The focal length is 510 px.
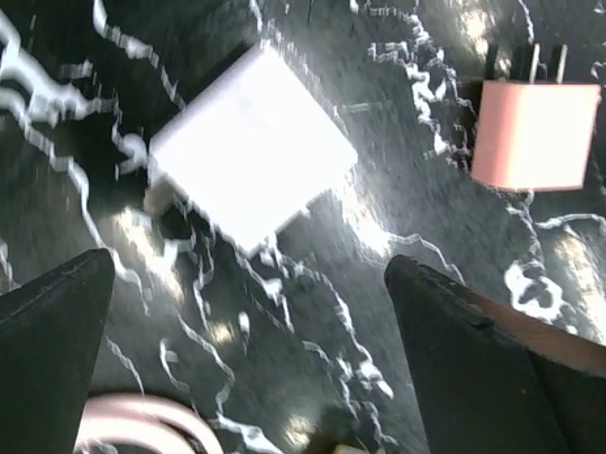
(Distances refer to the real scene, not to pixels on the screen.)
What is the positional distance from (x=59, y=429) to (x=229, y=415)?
0.490ft

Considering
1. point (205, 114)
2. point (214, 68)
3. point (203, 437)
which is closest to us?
point (205, 114)

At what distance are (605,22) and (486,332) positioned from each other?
0.20 meters

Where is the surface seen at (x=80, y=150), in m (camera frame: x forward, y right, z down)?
(0.191, -0.087, -0.030)

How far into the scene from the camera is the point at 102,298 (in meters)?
0.14

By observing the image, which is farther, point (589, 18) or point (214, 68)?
point (589, 18)

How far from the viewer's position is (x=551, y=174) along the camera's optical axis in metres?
0.21

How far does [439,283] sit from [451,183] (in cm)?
12.2

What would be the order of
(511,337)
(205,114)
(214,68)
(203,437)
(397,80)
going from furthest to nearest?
(203,437) → (397,80) → (214,68) → (205,114) → (511,337)

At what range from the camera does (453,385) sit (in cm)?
11.1

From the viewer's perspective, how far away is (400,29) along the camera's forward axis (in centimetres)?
20.6

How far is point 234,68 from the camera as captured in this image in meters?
0.18

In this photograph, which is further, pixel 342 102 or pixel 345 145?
pixel 342 102

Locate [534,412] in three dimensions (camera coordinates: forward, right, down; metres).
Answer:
(0.081, 0.035, 0.028)

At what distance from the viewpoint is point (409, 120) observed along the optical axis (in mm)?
221

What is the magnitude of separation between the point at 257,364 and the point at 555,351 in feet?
0.58

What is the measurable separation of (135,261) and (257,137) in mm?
81

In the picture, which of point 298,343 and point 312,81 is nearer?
point 312,81

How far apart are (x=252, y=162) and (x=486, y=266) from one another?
140 mm

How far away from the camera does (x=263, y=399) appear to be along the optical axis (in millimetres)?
253

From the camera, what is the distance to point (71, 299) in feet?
0.38

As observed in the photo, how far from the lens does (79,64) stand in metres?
0.18

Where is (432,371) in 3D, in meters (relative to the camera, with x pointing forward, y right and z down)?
(0.123, 0.030, 0.034)
